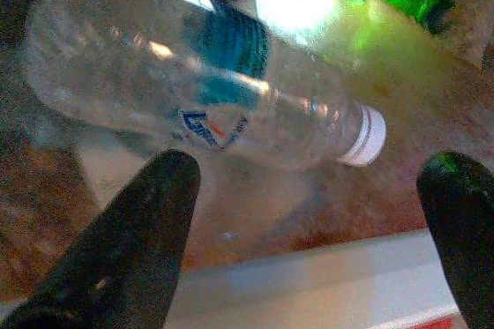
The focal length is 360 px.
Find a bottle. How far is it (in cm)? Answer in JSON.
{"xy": [130, 51], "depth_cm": 11.1}
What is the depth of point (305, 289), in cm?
13.0
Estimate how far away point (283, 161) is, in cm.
15.0
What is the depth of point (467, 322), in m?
0.077
